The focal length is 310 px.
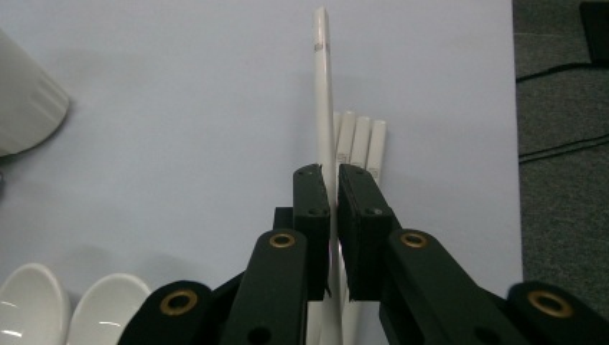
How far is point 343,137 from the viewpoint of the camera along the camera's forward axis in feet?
0.525

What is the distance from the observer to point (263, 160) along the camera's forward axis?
0.554ft

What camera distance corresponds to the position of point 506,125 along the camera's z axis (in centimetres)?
15.7

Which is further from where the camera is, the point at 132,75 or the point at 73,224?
the point at 132,75

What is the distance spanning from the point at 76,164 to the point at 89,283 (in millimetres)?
79

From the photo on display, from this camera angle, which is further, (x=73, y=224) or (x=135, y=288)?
(x=73, y=224)

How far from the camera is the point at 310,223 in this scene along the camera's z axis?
0.077 metres

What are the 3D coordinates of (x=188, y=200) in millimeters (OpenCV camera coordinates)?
(-60, 15, 164)

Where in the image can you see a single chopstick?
[323,86]

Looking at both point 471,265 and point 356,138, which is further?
point 356,138

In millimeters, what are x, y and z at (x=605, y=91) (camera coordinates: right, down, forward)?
(850, -228, 875)

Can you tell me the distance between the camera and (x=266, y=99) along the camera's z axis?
190 mm

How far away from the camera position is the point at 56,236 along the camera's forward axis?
0.165 meters

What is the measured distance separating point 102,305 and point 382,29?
215mm

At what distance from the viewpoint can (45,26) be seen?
277mm

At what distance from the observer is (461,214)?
139 mm

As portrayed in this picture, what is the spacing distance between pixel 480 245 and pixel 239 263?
0.106 metres

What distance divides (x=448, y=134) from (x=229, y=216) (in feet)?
0.391
